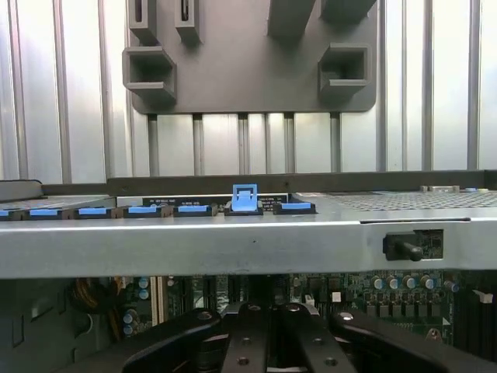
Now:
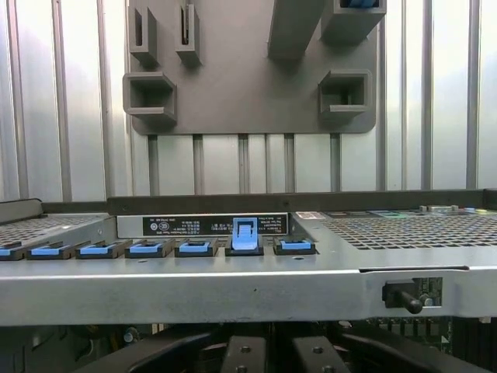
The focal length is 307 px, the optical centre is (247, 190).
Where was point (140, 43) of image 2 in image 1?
[139, 20]
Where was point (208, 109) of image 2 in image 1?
[208, 89]
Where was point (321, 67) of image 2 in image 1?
[320, 44]
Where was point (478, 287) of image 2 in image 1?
[480, 239]
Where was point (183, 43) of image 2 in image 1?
[183, 19]
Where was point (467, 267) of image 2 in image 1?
[468, 219]
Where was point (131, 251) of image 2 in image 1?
[130, 211]
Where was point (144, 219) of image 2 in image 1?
[144, 200]
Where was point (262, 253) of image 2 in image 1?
[261, 214]
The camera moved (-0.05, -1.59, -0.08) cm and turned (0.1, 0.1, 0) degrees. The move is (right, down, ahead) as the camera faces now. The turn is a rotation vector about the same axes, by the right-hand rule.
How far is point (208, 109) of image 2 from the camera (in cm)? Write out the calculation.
In image 1: (208, 89)
Lens distortion: small
With the camera's turn undone = (208, 89) rotated by (-0.1, -0.1, 0) degrees = (207, 90)
Parallax in y = 90 - 109 = -19 px
Pixels from centre = 90 - 190 = -100 px
Depth = (focal length * move down - pixels from centre * move ahead) / parallax = (307 * (-1.59) - (-100) * (-0.08)) / (-19) = (-488.13 - 8) / (-19) = -496.13 / (-19) = 26.1 cm
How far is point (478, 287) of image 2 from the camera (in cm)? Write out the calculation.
In image 1: (480, 239)
Lens distortion: small
With the camera's turn undone = (480, 239) rotated by (-0.1, -0.1, 0) degrees = (479, 239)
Parallax in y = 239 - 287 = -48 px
Pixels from centre = 239 - 190 = 49 px
Depth = (focal length * move down - pixels from centre * move ahead) / parallax = (307 * (-1.59) - 49 * (-0.08)) / (-48) = (-488.13 - (-3.92)) / (-48) = -484.21 / (-48) = 10.1 cm
